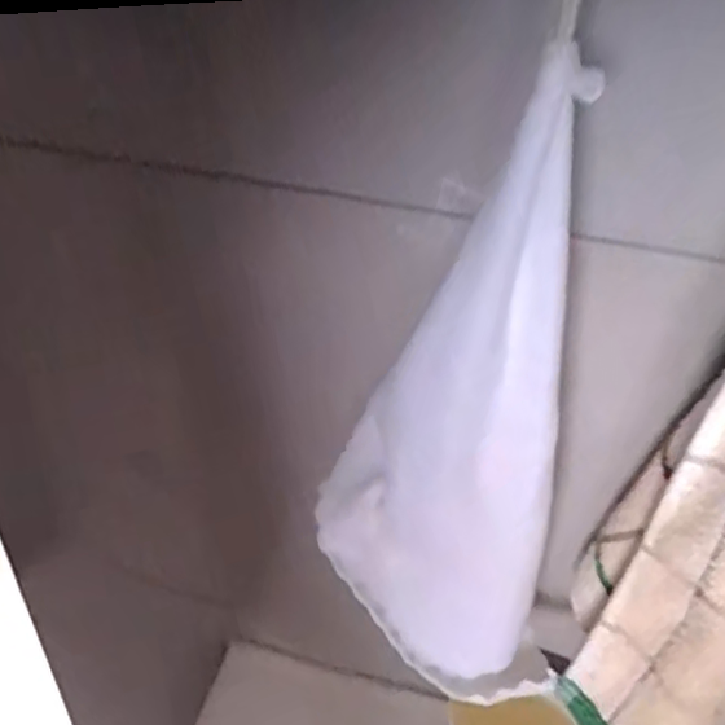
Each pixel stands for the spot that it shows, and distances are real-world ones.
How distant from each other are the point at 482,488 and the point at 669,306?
0.101m

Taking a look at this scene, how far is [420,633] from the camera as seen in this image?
0.350 meters

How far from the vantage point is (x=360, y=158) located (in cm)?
32.9

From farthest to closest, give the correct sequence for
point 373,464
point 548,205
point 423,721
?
point 423,721
point 373,464
point 548,205

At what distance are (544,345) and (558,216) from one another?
5.0 cm

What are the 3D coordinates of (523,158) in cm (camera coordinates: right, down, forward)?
(4.8, -6.1, 23.0)

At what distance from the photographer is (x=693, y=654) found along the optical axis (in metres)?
0.293

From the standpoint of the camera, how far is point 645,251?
0.283 meters

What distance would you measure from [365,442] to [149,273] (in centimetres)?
23.6

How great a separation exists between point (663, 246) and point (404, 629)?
7.84 inches

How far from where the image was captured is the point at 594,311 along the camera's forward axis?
30.5 centimetres

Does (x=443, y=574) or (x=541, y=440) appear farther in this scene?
(x=443, y=574)

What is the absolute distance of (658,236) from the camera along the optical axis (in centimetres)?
28.0

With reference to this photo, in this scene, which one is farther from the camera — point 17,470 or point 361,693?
point 17,470

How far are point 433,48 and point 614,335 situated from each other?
132mm

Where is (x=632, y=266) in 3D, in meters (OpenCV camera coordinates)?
(0.101, -0.036, 0.288)

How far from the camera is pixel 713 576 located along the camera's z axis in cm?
27.6

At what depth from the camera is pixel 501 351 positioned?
0.903 feet

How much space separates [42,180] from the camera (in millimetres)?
355

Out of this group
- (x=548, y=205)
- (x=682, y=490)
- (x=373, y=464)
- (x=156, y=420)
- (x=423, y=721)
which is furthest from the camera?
(x=156, y=420)

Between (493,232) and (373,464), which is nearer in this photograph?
(493,232)

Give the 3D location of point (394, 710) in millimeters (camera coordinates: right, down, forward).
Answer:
(20, 218, 485)

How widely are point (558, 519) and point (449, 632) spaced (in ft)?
0.261
